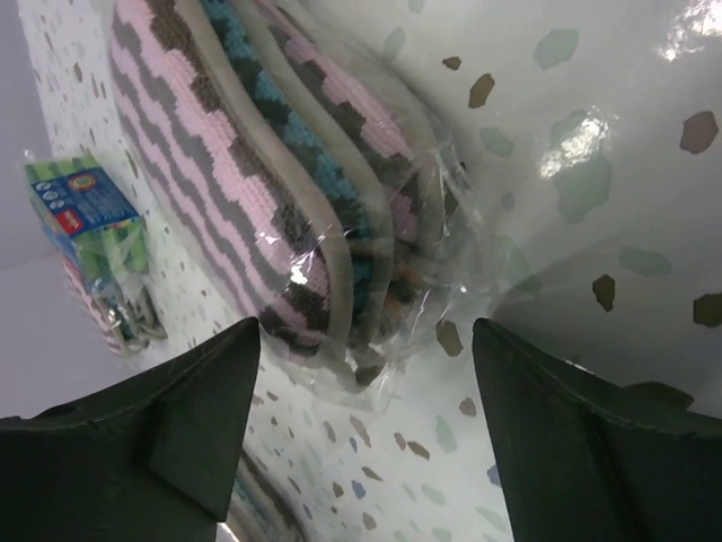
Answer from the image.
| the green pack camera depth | 0.391 m |
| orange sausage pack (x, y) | not in this picture |
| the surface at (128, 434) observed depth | 0.070 m |
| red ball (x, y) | no red ball in this image |
